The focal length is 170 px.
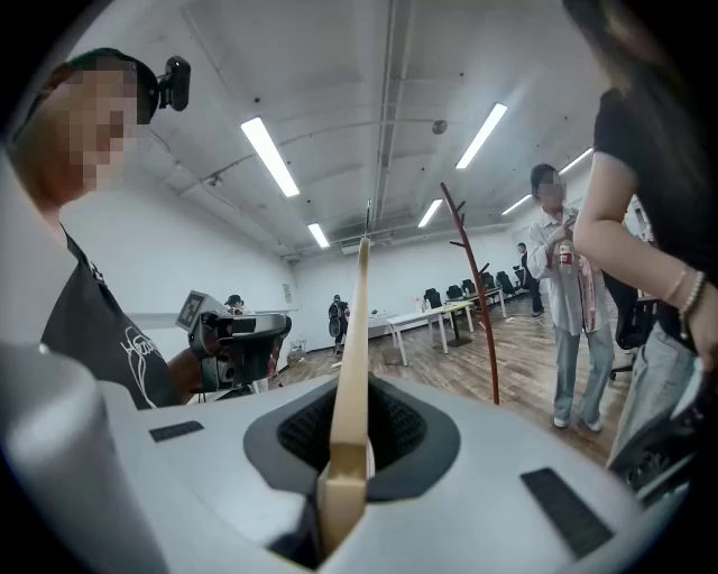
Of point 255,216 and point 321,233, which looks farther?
point 321,233

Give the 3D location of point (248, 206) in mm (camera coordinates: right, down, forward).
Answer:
(-1940, -1409, 2492)

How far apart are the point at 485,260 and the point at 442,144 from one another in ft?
14.176

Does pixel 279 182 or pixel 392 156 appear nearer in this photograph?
pixel 279 182

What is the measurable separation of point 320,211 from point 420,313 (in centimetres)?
295.7

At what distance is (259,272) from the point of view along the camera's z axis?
10.823 feet

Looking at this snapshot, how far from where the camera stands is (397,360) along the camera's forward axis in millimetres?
2856

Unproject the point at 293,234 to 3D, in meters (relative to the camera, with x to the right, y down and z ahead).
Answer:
(-1.678, -1.332, 4.038)

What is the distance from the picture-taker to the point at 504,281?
189.21 inches

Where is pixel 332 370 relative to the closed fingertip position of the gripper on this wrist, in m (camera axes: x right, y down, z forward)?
(-0.521, 1.582, 3.002)

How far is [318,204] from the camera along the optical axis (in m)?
3.272

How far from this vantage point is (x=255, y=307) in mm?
2896

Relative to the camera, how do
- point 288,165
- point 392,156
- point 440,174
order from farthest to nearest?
point 440,174 > point 392,156 > point 288,165

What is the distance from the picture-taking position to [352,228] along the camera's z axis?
15.477 feet

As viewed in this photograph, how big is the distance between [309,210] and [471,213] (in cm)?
532.3

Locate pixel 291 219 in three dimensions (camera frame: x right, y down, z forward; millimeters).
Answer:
(-1482, -1479, 3383)

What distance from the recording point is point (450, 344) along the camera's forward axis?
286.2cm

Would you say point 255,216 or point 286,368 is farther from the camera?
point 286,368

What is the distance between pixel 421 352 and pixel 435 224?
3903mm

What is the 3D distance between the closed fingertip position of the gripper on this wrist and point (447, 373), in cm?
238.0

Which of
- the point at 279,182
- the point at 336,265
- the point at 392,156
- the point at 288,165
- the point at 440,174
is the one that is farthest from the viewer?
the point at 336,265

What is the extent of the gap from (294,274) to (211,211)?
3340 millimetres

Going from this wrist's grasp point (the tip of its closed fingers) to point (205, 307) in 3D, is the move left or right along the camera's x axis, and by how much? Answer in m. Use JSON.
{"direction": "left", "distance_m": 0.218}

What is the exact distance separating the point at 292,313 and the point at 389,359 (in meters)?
3.026

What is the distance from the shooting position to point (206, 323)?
0.179 meters

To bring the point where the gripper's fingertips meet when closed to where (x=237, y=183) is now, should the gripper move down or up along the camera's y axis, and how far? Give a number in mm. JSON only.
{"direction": "up", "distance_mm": 1593}

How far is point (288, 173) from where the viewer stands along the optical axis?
165.0 cm
